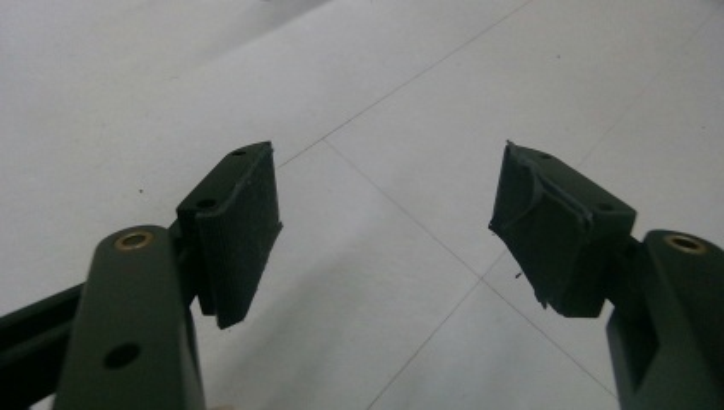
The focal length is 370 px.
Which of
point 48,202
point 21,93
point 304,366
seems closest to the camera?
point 304,366

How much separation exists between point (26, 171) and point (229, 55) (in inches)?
4.14

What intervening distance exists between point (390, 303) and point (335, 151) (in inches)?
2.88

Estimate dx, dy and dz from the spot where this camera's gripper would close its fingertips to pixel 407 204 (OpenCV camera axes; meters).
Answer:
(0.014, 0.004, 0.051)

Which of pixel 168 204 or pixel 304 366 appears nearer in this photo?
pixel 304 366

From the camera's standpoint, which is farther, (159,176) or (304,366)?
(159,176)

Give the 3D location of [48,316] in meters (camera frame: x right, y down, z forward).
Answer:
(-0.057, 0.020, 0.067)

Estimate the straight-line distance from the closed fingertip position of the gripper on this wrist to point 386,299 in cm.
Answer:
4.9

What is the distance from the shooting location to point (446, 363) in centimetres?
12.7

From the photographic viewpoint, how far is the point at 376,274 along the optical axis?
142 mm

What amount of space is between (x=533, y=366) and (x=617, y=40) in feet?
0.714

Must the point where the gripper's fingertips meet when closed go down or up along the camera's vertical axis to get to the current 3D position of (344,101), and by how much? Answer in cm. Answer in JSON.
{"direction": "up", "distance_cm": 4.8}

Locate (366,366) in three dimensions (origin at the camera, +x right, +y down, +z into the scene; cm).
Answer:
(0.1, 5.4, 12.5)

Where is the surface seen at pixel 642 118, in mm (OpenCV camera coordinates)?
(151, -47, 197)

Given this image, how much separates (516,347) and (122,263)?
124mm

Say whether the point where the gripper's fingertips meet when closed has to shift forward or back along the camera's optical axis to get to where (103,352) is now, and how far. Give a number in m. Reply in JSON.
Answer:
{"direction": "back", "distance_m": 0.055}

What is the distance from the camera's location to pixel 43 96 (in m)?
0.173

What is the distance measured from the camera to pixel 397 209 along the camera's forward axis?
157mm

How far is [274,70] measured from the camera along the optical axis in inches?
7.65

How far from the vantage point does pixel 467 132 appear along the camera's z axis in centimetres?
18.2

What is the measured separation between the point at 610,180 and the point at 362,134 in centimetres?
11.9

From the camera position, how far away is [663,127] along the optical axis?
195 millimetres

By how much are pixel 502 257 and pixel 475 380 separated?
4.9cm

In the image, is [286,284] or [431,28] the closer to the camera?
[286,284]

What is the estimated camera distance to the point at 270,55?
0.200m

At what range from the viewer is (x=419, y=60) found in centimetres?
20.8

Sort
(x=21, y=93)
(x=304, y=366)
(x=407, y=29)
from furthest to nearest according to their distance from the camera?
(x=407, y=29) > (x=21, y=93) > (x=304, y=366)
